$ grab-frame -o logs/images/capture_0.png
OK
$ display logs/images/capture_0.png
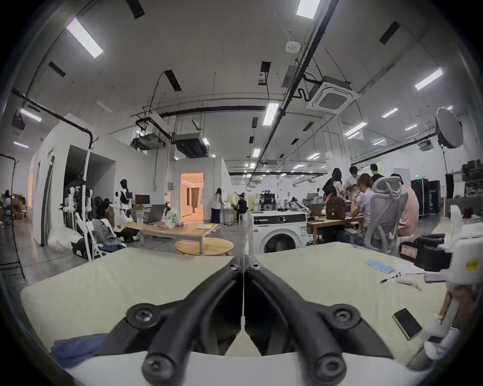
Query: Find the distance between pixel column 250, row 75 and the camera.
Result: 3.76 metres.
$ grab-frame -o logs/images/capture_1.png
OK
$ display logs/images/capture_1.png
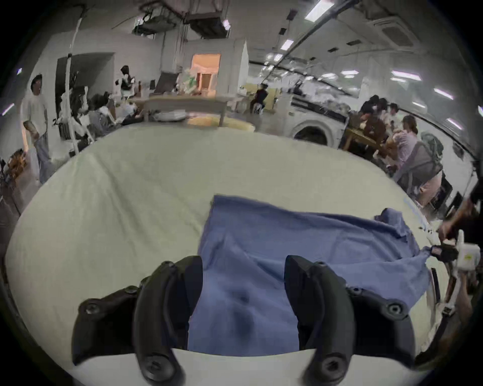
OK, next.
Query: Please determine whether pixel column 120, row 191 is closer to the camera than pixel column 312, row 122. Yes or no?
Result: Yes.
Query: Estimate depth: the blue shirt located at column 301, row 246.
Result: 0.22 metres.
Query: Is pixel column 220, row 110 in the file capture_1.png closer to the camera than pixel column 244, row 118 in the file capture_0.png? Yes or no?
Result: Yes.
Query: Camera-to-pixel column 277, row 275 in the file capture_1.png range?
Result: 0.17 metres.
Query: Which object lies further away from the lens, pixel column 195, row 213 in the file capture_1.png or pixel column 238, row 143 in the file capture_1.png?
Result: Pixel column 238, row 143 in the file capture_1.png.
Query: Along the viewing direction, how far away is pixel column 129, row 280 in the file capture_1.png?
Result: 0.13 metres.
